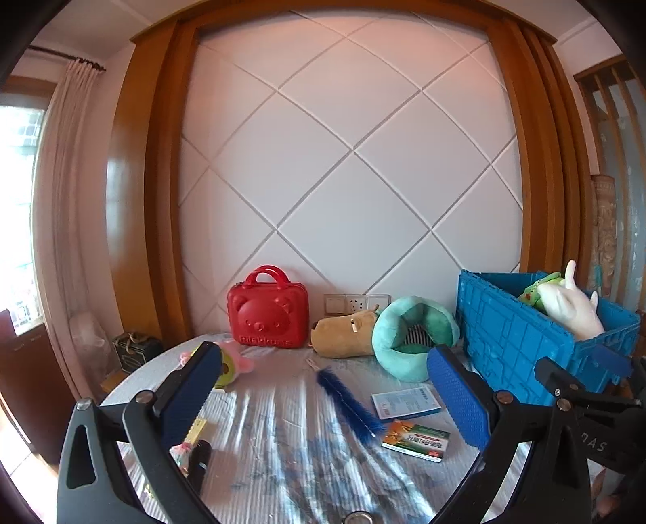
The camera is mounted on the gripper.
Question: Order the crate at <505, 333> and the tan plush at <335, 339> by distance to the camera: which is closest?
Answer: the crate

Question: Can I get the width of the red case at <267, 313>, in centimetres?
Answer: 29.9 centimetres

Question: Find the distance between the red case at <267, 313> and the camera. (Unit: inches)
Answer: 33.3 inches

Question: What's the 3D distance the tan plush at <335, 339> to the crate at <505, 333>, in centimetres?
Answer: 52.8 centimetres

